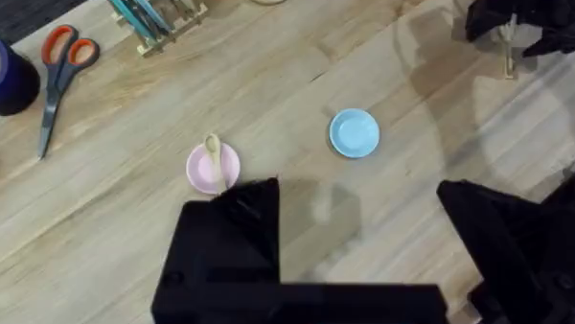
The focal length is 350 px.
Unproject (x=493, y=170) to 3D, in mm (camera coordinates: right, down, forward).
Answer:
(333, 13, 573)

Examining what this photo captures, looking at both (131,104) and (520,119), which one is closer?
(131,104)

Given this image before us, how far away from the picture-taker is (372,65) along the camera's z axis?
580mm

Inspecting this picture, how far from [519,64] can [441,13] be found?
16.0 centimetres

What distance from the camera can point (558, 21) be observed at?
0.471 m

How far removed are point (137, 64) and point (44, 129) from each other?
16.6 centimetres

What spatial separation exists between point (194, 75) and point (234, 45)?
0.267ft

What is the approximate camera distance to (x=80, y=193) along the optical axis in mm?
505

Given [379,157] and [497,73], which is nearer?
[379,157]

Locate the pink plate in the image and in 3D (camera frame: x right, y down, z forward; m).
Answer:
(204, 173), at (-0.125, 0.018, 0.523)

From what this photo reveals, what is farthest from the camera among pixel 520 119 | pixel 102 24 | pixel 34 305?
pixel 520 119

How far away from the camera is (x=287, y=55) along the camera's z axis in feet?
1.865

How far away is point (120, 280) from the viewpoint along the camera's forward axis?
493 millimetres

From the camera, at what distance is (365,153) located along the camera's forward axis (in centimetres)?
54.5

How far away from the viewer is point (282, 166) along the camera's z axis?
0.540 m

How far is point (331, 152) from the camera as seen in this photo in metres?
0.551

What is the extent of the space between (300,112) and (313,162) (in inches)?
3.25

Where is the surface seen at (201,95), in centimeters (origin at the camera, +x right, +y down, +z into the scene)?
(-13.5, -10.5, 54.5)
